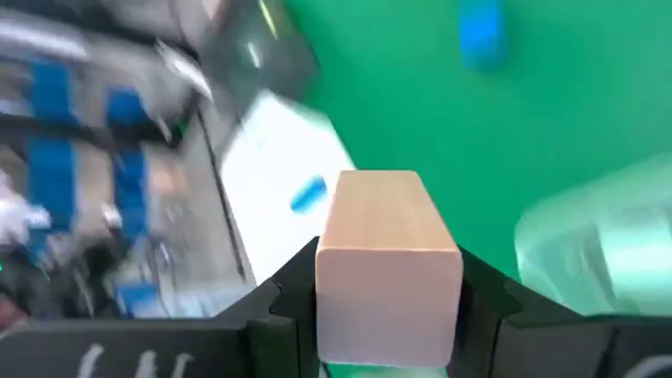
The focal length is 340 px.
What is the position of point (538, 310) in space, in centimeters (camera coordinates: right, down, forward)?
(3.6, 2.1, 6.0)

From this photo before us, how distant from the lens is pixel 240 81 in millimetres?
512

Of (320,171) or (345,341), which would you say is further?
(320,171)

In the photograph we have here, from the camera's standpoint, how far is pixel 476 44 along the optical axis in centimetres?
26.5

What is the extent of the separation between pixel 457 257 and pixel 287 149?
376 millimetres

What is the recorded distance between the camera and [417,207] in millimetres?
95

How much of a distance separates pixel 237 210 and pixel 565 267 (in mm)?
352

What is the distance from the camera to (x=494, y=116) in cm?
29.2

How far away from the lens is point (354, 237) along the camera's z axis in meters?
0.074

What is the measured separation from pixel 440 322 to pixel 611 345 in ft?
0.120

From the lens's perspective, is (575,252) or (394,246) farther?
(575,252)

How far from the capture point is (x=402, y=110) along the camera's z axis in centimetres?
35.7

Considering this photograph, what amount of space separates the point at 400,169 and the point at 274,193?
0.183m

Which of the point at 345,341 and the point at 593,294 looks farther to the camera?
the point at 593,294

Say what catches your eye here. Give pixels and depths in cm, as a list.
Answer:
- tan-pink block [387, 261]: 6.9 cm

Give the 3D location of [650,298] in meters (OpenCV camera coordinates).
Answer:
(0.186, 0.064, 0.201)

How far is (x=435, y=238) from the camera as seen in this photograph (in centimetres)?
7.4

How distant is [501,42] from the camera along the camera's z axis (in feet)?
0.938
